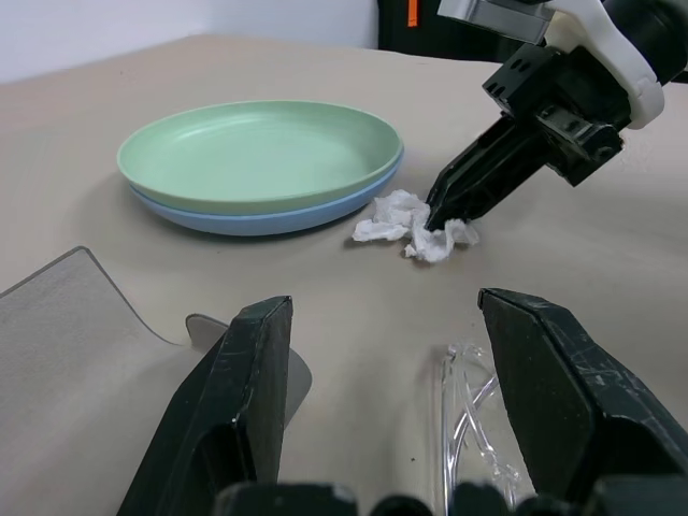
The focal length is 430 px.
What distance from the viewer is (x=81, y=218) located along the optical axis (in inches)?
10.92

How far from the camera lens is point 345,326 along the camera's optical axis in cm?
20.3

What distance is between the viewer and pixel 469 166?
224mm

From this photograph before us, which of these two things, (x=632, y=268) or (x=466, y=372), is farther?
(x=632, y=268)

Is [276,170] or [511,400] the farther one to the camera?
[276,170]

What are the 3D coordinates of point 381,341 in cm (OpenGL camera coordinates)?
(1.8, -3.7, -19.6)

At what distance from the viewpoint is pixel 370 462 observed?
152 millimetres

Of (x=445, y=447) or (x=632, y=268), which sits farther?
(x=632, y=268)

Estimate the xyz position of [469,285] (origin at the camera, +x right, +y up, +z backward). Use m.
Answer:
(0.068, -0.013, -0.226)

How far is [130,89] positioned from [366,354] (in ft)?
1.604

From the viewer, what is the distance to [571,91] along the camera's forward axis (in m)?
0.180

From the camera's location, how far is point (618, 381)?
64 millimetres

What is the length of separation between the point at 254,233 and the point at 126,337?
0.289ft

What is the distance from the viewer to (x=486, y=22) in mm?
176

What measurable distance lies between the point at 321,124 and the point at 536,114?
0.686ft

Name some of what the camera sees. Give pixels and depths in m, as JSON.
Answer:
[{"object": "light blue plate", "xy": [246, 220], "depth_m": 0.228}]

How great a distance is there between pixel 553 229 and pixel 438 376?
142 millimetres

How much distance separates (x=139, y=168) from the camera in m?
0.283
